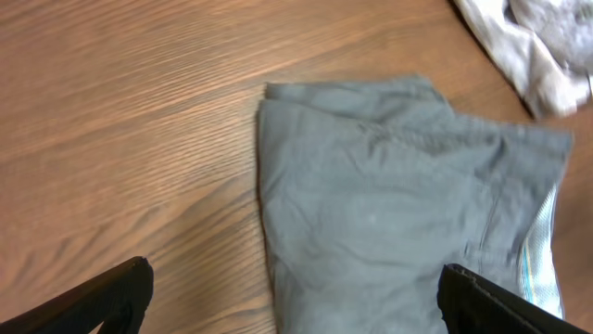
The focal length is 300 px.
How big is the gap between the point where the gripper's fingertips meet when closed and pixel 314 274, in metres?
0.223

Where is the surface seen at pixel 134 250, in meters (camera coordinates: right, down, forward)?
(-0.157, 0.079, 0.288)

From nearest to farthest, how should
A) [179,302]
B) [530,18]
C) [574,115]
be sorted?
[179,302] < [530,18] < [574,115]

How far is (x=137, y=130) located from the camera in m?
0.299

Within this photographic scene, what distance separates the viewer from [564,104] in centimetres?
32.8

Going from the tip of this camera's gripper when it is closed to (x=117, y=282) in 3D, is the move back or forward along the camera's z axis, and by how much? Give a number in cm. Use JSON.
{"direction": "back", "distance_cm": 1.8}

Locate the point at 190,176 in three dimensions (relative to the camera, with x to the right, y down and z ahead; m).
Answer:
(-0.107, 0.009, 0.301)

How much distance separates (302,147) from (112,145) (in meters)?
0.188

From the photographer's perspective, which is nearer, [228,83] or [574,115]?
[228,83]

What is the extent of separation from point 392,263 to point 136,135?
0.965ft

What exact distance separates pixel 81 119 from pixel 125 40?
91mm

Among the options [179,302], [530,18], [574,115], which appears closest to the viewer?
[179,302]

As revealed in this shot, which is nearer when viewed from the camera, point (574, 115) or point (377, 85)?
point (377, 85)

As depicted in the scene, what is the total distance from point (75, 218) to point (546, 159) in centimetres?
51.6

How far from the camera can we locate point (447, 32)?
357 millimetres

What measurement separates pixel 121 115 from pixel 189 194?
0.104m

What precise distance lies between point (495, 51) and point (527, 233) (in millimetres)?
211

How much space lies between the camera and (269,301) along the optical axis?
0.986 feet

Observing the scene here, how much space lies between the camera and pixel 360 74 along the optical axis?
33.7 cm

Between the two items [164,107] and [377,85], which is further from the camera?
[377,85]

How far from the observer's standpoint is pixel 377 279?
0.317 metres

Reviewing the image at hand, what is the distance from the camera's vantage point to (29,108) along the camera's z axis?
28.7 cm

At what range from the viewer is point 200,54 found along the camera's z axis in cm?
31.4

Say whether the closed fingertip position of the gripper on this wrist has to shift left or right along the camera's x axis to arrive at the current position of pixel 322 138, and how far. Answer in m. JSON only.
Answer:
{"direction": "right", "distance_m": 0.028}

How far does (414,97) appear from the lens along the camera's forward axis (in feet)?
1.124

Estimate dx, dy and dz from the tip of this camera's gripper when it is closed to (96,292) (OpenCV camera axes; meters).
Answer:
(-0.046, -0.005, -0.026)

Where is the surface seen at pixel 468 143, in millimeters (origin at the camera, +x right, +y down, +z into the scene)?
(197, -28, 346)
